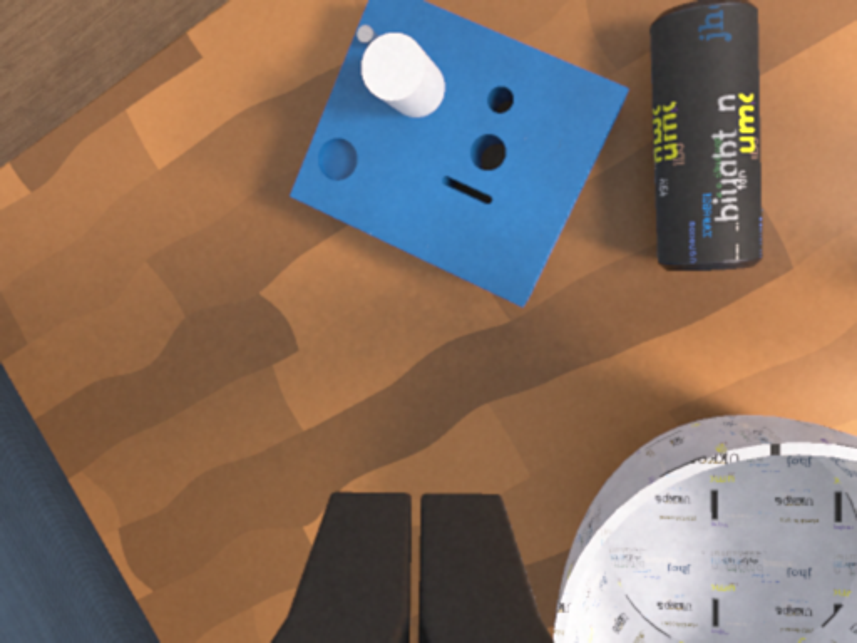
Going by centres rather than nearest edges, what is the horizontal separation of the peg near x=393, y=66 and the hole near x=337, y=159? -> around 0.06 m
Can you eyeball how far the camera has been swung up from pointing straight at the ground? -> around 13 deg
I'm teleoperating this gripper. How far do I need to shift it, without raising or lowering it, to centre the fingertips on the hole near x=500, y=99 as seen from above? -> around 0.11 m
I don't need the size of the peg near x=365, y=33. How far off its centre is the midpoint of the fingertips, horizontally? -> around 0.17 m
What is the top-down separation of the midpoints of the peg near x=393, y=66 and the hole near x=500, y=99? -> around 0.05 m
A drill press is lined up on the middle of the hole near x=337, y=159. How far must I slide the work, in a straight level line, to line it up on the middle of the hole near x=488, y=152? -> around 0.08 m
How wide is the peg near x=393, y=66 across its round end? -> around 0.03 m
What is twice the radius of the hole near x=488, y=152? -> around 0.02 m
